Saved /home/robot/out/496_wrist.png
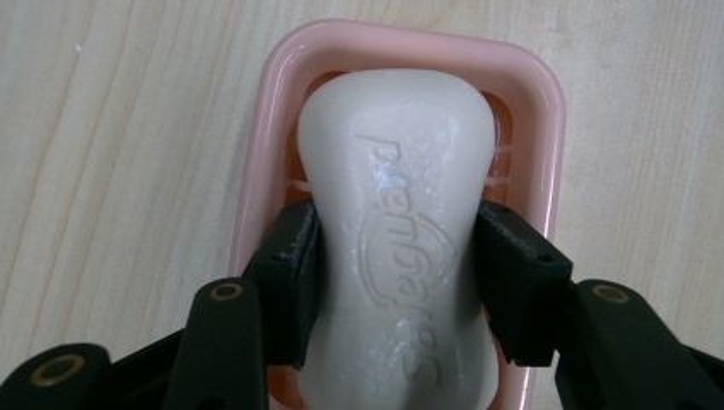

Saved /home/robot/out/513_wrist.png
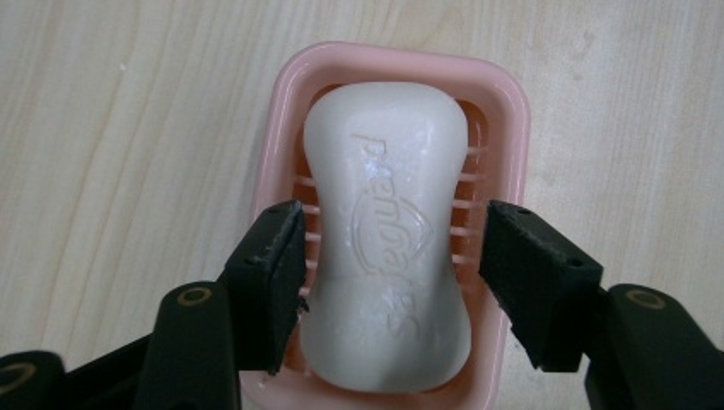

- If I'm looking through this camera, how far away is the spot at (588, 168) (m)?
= 0.148
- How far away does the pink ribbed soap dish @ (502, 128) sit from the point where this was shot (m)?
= 0.119
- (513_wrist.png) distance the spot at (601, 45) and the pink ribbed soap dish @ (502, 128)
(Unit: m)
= 0.074
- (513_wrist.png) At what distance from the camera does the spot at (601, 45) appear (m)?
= 0.151
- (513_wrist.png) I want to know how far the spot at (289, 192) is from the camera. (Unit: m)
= 0.128
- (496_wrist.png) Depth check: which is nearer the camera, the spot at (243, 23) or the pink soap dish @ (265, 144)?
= pink soap dish @ (265, 144)
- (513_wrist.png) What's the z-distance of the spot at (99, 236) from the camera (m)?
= 0.154
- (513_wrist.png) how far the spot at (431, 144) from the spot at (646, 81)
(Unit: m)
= 0.111
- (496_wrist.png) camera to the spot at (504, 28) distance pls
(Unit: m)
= 0.133
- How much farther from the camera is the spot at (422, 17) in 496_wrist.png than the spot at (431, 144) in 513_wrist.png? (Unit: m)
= 0.029
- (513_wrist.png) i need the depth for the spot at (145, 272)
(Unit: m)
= 0.152
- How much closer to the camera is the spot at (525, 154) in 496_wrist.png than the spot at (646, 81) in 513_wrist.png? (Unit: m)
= 0.046
